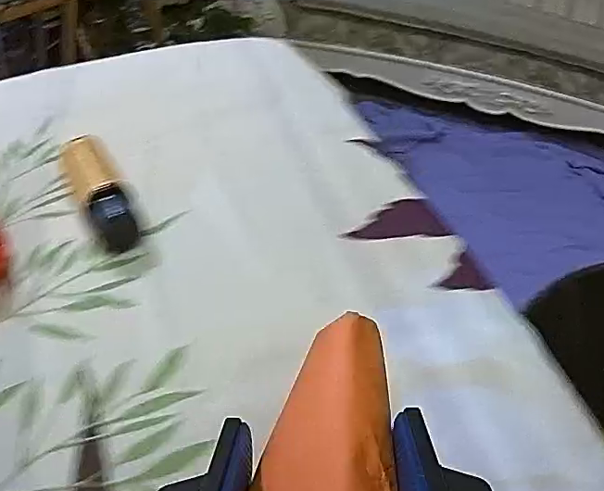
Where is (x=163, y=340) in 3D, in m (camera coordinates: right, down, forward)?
(-0.048, 0.032, 0.191)

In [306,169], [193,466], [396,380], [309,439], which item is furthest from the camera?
[306,169]

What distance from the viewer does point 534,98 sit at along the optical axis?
152.8 centimetres

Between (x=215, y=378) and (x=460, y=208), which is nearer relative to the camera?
(x=215, y=378)

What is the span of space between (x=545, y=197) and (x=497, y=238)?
25.4 cm

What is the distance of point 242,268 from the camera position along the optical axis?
219mm

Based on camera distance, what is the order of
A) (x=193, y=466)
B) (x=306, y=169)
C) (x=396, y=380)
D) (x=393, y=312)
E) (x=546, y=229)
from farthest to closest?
(x=546, y=229)
(x=306, y=169)
(x=393, y=312)
(x=396, y=380)
(x=193, y=466)

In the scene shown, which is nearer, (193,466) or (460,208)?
(193,466)

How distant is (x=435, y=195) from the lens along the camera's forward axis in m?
1.347

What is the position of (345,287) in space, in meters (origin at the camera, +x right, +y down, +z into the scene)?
(0.016, 0.016, 0.211)

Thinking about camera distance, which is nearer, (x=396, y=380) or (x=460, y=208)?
(x=396, y=380)

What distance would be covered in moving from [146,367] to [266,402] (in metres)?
0.043

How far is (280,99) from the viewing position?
33.6 centimetres

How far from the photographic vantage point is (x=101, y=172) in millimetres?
237

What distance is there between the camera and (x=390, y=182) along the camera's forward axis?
0.266m

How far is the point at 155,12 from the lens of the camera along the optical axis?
1355 mm

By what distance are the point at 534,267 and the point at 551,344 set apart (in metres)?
0.913

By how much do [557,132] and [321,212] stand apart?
161.5 centimetres

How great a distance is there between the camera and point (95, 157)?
0.249 metres

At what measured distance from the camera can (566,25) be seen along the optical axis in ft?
4.443

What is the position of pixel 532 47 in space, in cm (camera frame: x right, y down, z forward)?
(63.4, -56.4, 143.2)

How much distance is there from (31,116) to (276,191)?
7.36 inches

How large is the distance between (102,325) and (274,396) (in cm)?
7.0
